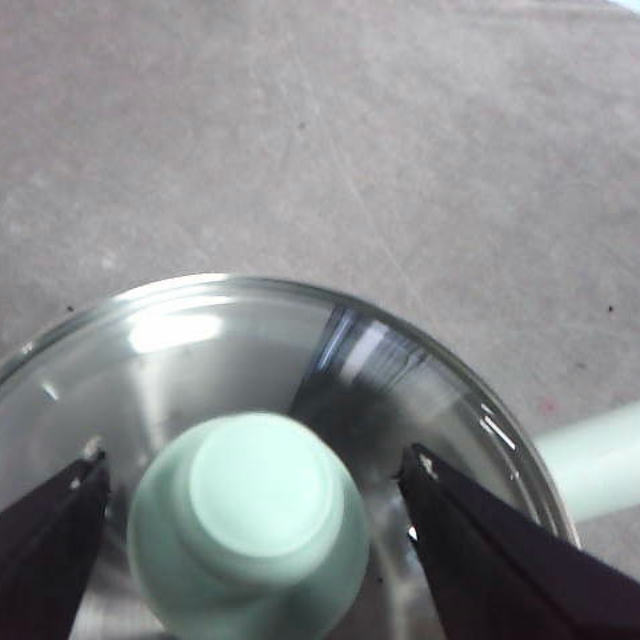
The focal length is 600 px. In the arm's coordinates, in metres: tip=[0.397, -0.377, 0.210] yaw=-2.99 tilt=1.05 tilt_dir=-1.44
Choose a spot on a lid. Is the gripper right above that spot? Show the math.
Lid: at (207, 347)
Where the gripper would land: (261, 465)
Error right in the image ≈ -0.015 m
Error up in the image ≈ 0.052 m
Image right, in the arm's axes = (cos(yaw), sin(yaw)) = (cos(-2.99), sin(-2.99)) = (-0.989, -0.151)
Image up, in the arm's axes = (-sin(yaw), cos(yaw)) = (0.151, -0.989)
Move = error right × image right + error up × image up = -0.015 × (-0.989, -0.151) + 0.052 × (0.151, -0.989) = (0.023, -0.049) m
New position = tip + move = (0.397, -0.377) + (0.023, -0.049) = (0.420, -0.426) m
Length of the move = √(0.023² + (-0.049)²) = 0.054 m
Lined up (within 0.02 m)? 0.054 ≥ 0.02, so no
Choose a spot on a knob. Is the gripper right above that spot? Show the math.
Knob: at (255, 519)
Where the gripper would land: (261, 465)
Error right in the image ≈ -0.001 m
Error up in the image ≈ -0.016 m
Image right, in the arm's axes = (cos(yaw), sin(yaw)) = (cos(-2.99), sin(-2.99)) = (-0.989, -0.151)
Image up, in the arm's axes = (-sin(yaw), cos(yaw)) = (0.151, -0.989)
Move = error right × image right + error up × image up = -0.001 × (-0.989, -0.151) + (-0.016) × (0.151, -0.989) = (-0.001, 0.016) m
New position = tip + move = (0.397, -0.377) + (-0.001, 0.016) = (0.396, -0.361) m
Length of the move = √((-0.001)² + 0.016²) = 0.016 m
Lined up (within 0.02 m)? 0.016 < 0.02, so yes
